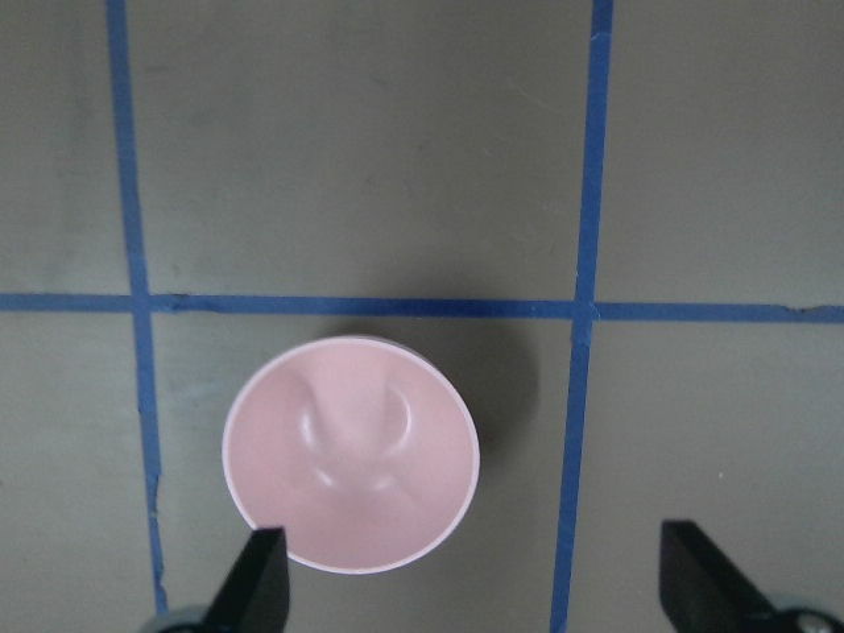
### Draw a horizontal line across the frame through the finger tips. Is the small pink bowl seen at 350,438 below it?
No.

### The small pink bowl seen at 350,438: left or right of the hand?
Confirmed: left.

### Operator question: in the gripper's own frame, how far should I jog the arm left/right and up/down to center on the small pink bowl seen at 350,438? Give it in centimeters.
It's 5.4 cm to the left and 2.6 cm down.

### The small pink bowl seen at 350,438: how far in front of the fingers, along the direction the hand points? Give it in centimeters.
Still 17.3 cm.

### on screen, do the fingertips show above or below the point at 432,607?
The fingertips appear above the point at 432,607 in the image.

